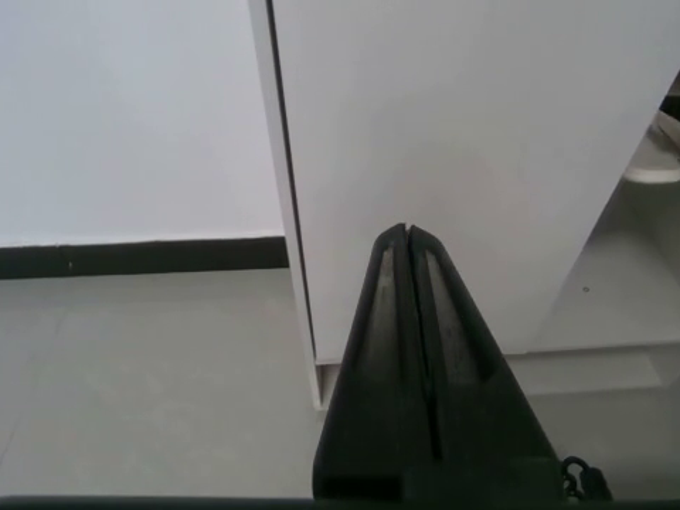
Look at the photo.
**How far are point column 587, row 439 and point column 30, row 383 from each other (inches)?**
Close to 23 inches.

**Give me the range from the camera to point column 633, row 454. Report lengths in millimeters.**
About 451 millimeters.

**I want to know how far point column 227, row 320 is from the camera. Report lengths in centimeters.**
I'd estimate 55 centimeters.

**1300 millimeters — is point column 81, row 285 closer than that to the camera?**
yes

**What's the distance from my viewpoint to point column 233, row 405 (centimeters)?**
I'd say 49 centimeters.

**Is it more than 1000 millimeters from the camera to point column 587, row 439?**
no

